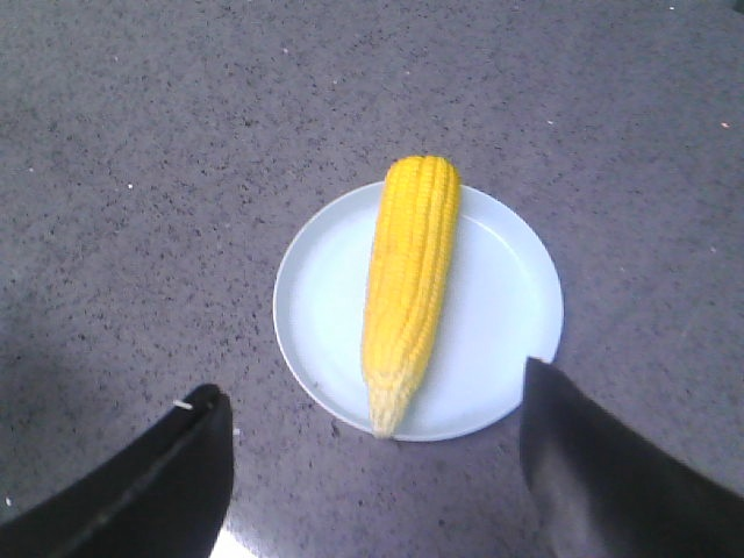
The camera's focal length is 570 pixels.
Question: How far does the hand have to reach forward to get level with the plate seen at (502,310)? Tell me briefly.
Answer: Around 245 mm forward.

Question: Relative to the gripper, is the plate on the left? Write 1 for yes and 0 for no.
Answer: 0

